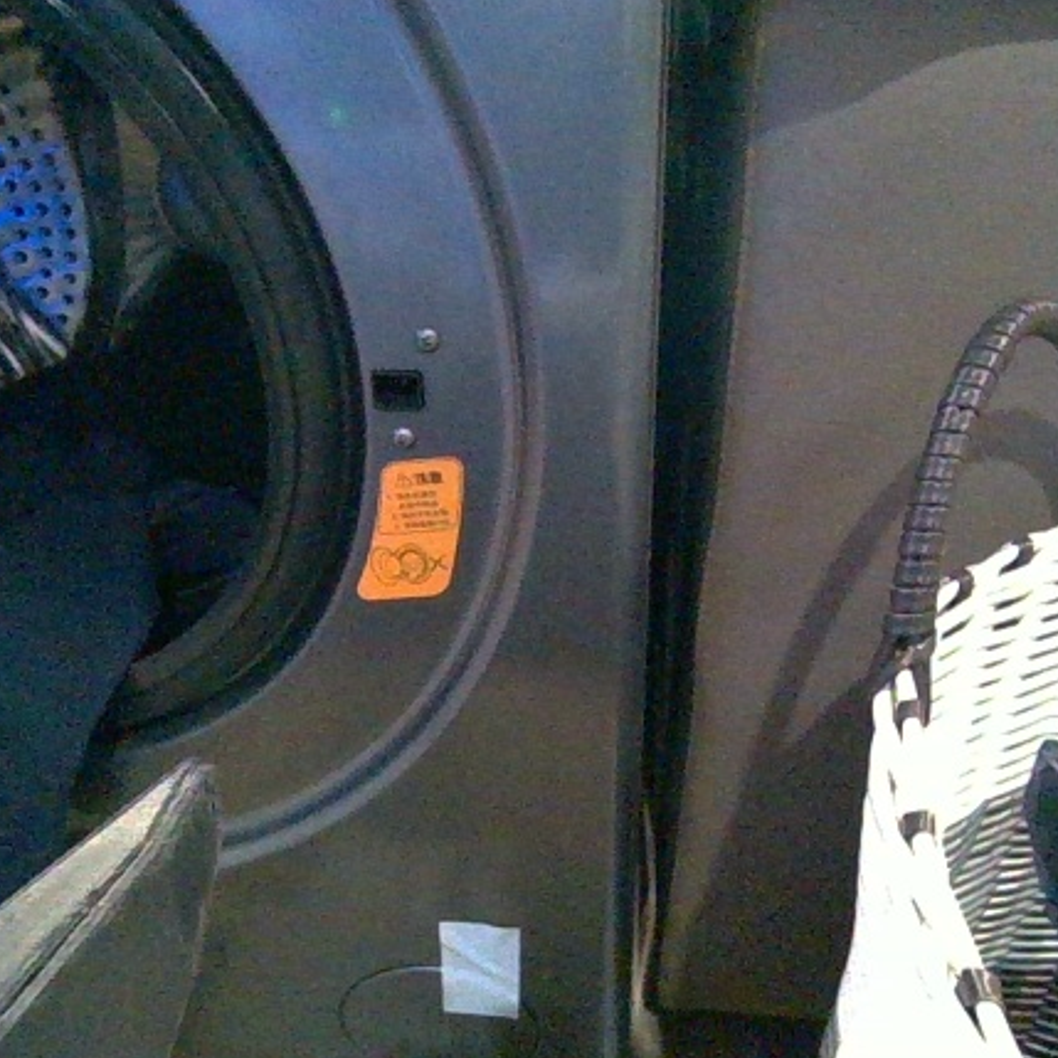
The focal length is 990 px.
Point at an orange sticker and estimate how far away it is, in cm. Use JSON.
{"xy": [410, 565], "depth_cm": 38.1}
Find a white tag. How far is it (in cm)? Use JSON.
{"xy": [482, 955], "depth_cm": 50.2}
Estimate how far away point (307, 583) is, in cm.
39.6
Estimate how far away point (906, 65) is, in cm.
29.4
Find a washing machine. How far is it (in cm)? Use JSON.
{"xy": [366, 171], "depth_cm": 30.6}
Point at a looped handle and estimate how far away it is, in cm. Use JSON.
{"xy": [1029, 319], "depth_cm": 26.5}
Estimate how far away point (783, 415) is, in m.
0.355
